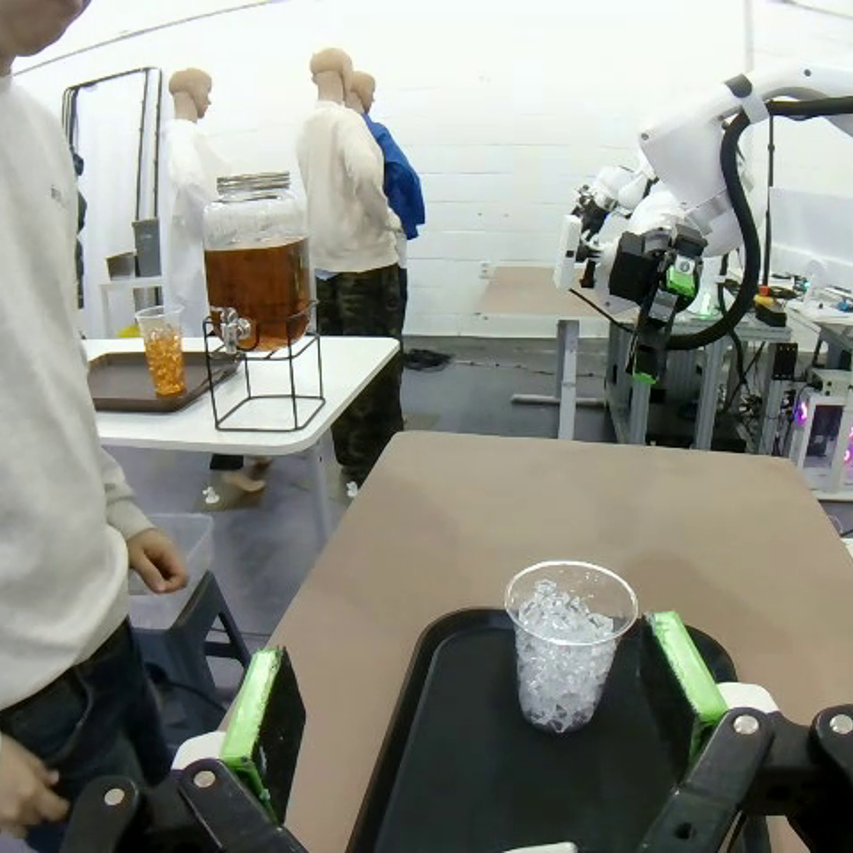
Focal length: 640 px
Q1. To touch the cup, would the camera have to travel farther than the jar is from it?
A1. no

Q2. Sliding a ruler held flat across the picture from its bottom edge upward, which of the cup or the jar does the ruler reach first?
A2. the cup

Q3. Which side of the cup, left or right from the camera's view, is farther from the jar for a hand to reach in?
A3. right

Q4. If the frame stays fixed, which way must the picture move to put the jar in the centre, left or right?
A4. right

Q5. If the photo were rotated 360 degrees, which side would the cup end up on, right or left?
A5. right

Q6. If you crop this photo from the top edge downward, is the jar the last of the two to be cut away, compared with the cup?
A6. no

